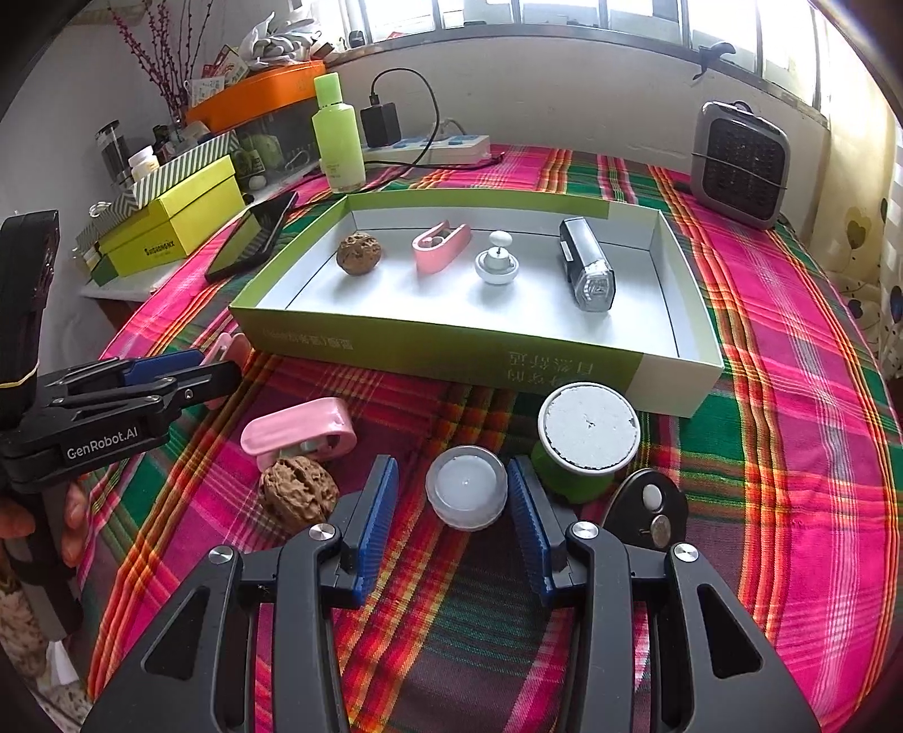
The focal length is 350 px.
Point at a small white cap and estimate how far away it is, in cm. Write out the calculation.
Location: (466, 494)
Opposite edges: (425, 489), (508, 489)
Size in pixels = 508 − 425 = 83 px
Actual size ≈ 2.7 cm
Distance = focal length × actual size / size in pixels = 350 × 2.7 / 83 = 11.4 cm
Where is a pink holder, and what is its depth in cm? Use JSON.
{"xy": [299, 432], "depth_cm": 12.4}
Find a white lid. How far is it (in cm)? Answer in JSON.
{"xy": [587, 429], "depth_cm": 10.1}
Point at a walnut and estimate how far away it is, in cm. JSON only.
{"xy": [297, 494], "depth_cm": 10.6}
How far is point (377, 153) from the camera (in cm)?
40.0
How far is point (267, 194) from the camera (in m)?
0.452
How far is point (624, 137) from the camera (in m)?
0.412
